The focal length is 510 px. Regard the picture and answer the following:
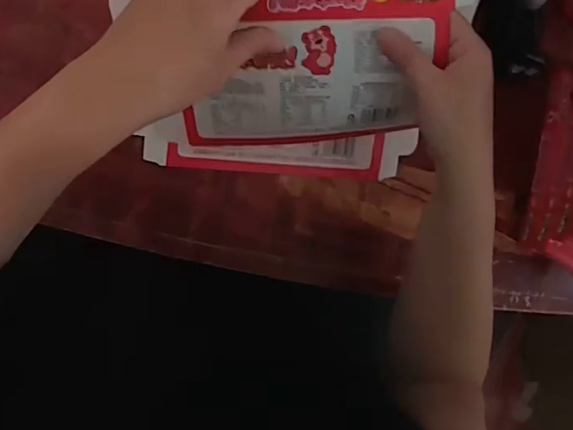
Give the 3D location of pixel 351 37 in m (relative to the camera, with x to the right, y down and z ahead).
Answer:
(0.050, -0.117, 0.335)

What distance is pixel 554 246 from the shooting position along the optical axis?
50.0cm

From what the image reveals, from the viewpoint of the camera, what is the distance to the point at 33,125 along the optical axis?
25.4 cm

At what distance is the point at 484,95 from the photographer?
1.115 feet

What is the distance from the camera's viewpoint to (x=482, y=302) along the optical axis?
0.378 meters

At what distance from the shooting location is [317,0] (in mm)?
315

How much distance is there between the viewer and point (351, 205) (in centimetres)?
48.3

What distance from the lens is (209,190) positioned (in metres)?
0.447

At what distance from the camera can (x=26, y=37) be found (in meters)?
0.395

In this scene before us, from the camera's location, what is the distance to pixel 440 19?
0.327m
